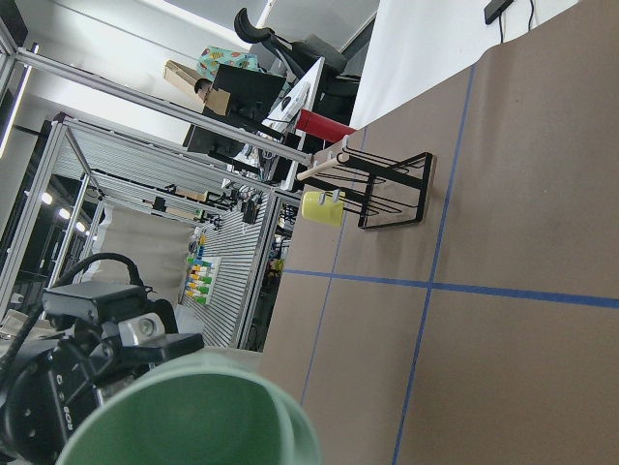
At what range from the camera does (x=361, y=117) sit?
4.897 ft

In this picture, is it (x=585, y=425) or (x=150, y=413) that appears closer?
(x=150, y=413)

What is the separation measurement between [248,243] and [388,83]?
44.20 inches

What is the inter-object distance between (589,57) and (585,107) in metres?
0.069

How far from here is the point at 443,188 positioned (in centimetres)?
76.7

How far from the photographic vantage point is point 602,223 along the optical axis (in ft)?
1.571

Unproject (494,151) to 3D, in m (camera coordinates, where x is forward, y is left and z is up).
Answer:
(0.671, -0.278, 0.119)

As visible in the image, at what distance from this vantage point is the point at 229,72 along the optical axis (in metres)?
2.036

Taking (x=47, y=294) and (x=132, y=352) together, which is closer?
(x=132, y=352)

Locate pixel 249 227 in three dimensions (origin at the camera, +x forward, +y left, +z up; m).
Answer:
(2.281, 0.310, 0.019)

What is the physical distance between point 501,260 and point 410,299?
8.03 inches

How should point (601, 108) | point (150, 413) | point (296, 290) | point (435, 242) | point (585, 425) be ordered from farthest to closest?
point (296, 290) > point (435, 242) > point (601, 108) > point (585, 425) > point (150, 413)

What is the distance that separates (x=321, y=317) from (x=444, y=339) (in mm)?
467

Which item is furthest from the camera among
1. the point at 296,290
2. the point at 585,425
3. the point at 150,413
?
the point at 296,290

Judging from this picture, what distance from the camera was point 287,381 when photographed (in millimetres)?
1177

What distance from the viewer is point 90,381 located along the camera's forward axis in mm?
244

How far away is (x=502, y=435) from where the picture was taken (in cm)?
52.3

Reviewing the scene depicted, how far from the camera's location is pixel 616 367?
425 millimetres

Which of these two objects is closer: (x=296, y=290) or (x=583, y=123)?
(x=583, y=123)

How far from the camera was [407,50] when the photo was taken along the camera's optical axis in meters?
1.302

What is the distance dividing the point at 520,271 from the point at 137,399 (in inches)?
19.89

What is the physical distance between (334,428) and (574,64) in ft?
2.437

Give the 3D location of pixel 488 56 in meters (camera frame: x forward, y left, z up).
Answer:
(0.735, -0.296, 0.287)
